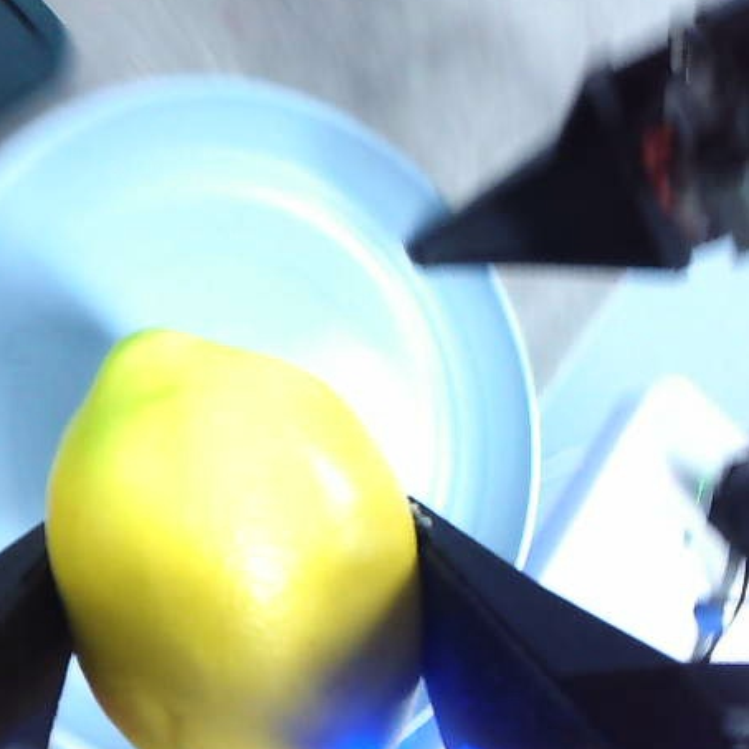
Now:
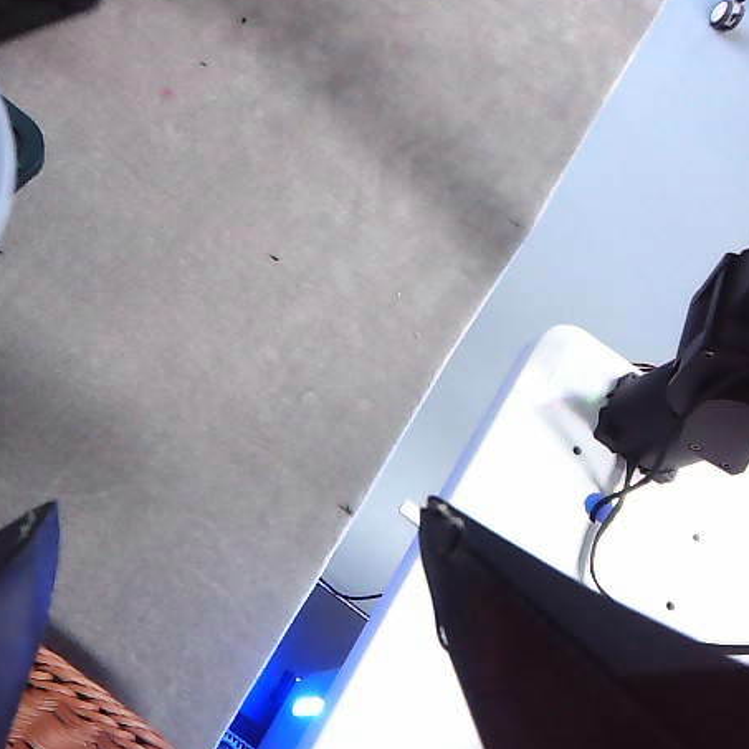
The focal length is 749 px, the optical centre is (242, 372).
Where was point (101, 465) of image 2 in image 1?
hidden
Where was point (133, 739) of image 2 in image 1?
out of view
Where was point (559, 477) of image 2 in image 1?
[666, 568]
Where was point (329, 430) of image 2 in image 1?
hidden
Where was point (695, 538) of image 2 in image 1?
out of view
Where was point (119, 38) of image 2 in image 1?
out of view
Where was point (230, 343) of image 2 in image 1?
hidden
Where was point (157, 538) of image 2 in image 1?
hidden
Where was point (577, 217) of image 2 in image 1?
hidden
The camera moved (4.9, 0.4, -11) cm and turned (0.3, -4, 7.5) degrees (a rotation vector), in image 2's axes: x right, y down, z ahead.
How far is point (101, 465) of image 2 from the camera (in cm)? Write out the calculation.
Same point in image 1: hidden, so can't triangulate
Depth by eye ≈ 40.4 cm
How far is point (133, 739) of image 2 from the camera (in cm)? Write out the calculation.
Same point in image 1: out of view, so can't triangulate
Depth by eye ≈ 31.3 cm
